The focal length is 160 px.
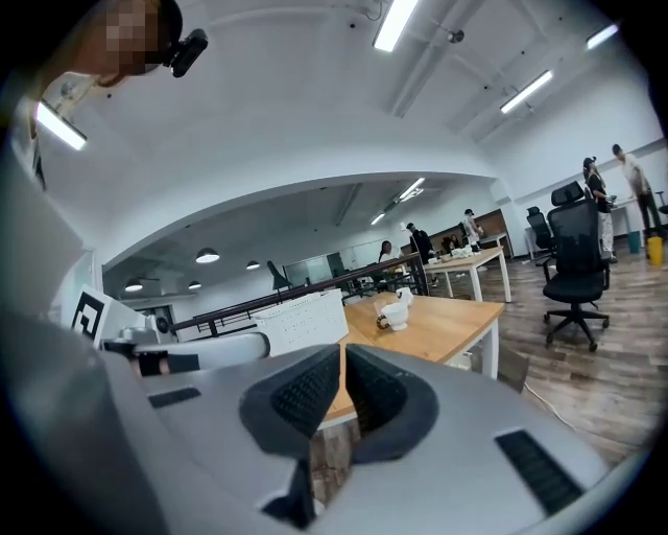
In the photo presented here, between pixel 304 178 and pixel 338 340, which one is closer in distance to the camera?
pixel 338 340

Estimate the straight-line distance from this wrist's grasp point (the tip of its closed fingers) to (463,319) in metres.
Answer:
0.578

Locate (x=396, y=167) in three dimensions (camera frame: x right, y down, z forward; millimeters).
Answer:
(762, -1401, 1942)

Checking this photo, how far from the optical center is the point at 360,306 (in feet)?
3.693

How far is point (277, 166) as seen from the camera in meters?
1.610

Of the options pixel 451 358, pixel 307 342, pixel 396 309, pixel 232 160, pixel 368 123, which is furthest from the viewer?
pixel 368 123

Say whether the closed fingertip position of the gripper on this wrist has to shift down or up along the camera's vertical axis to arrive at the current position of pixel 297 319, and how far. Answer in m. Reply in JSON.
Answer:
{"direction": "down", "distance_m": 0.130}

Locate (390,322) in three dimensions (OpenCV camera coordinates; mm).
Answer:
(186, 213, 568)

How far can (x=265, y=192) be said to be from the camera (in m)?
1.592

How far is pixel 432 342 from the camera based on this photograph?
1.362ft

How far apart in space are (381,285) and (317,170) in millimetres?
1564

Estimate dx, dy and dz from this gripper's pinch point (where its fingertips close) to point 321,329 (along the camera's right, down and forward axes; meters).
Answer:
(-0.072, 0.193, 0.479)

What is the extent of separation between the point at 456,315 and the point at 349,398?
0.488m

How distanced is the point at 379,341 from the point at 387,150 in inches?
98.76

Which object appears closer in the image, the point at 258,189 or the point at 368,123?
the point at 258,189

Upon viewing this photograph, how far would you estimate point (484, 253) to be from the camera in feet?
5.129

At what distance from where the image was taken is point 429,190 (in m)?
4.612

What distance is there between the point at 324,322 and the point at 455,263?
178.9cm

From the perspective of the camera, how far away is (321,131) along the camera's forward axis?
1.787 m

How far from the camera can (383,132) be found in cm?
201.2

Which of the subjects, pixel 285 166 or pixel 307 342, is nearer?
pixel 307 342

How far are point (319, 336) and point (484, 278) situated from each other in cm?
393.6

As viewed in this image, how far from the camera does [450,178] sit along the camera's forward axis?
2404 millimetres

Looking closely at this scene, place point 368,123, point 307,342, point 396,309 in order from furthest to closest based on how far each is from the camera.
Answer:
point 368,123 > point 396,309 > point 307,342

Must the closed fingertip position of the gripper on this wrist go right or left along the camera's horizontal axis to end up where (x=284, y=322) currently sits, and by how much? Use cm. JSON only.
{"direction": "left", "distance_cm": 18.2}

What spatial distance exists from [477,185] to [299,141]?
476.9 cm

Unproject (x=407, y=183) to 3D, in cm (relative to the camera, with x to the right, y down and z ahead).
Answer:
(222.2, -283.6, 474.9)
